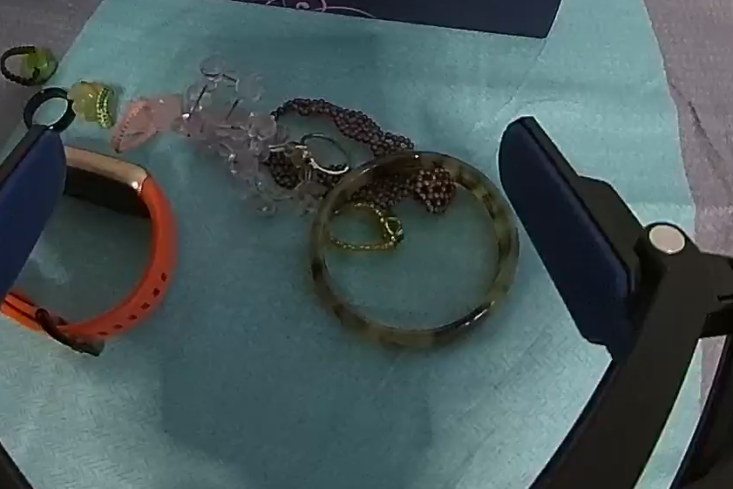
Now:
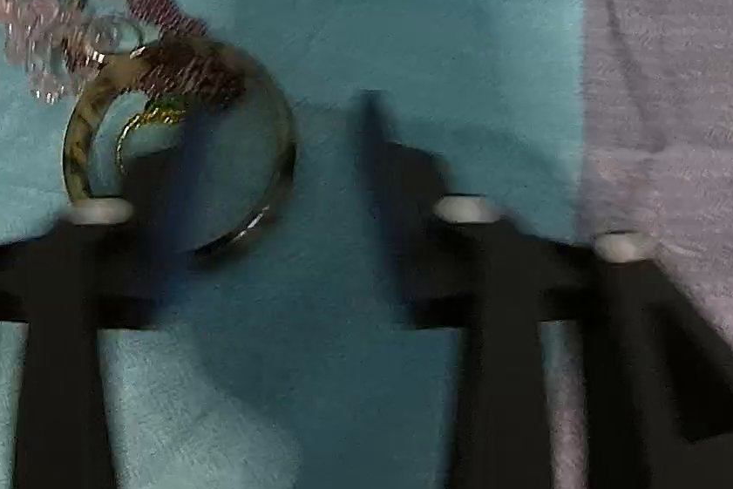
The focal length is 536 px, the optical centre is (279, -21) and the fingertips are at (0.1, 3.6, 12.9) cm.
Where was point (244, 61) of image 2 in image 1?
[465, 172]
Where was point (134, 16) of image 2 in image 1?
[340, 134]
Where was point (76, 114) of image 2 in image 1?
[319, 222]
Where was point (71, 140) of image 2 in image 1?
[315, 245]
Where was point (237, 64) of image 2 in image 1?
[457, 175]
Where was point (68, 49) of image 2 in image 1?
[285, 164]
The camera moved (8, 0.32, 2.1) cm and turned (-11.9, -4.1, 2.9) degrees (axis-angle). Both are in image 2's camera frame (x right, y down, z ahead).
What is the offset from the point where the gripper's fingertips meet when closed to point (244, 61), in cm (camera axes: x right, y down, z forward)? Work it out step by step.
In image 1: (465, 172)
Lens distortion: large, but it has little effect on this depth
Without the rotation = (465, 172) rotated by (11.9, 4.1, -2.9) degrees = (505, 47)
Disparity in x = 505 − 244 = 261 px
Pixels from centre = 505 − 279 = 226 px
Depth = (focal length × move right − pixels from centre × move ahead) / disparity = (536 × 8 − 226 × 2.1) / 261 = (4288 − 474.6) / 261 = 3813.4 / 261 = 14.6 cm
Right of the camera = (x − centre x) × depth / focal length = (244 − 279) × 14.6 / 536 = -1.0 cm
Down from the camera = (y − centre y) × depth / focal length = (61 − (-21)) × 14.6 / 536 = 2.2 cm
Offset = (right, down, depth) − fingertips = (-1.0, 2.2, 14.6) − (0.1, 3.6, 12.9) = (-1.1, -1.4, 1.7) cm
Between the fingers? no
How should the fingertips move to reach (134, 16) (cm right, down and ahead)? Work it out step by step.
In image 1: (340, 134)
Lens distortion: small
Without the rotation = (340, 134) rotated by (11.9, 4.1, -2.9) degrees = (381, 16)
Disparity in x = 381 − 134 = 247 px
Pixels from centre = 381 − 279 = 102 px
Depth = (focal length × move right − pixels from centre × move ahead) / disparity = (536 × 8 − 102 × 2.1) / 247 = (4288 − 214.2) / 247 = 4073.8 / 247 = 16.5 cm
Right of the camera = (x − centre x) × depth / focal length = (134 − 279) × 16.5 / 536 = -4.5 cm
Down from the camera = (y − centre y) × depth / focal length = (16 − (-21)) × 16.5 / 536 = 1.1 cm
Offset = (right, down, depth) − fingertips = (-4.5, 1.1, 16.5) − (0.1, 3.6, 12.9) = (-4.6, -2.5, 3.6) cm
Between the fingers? no
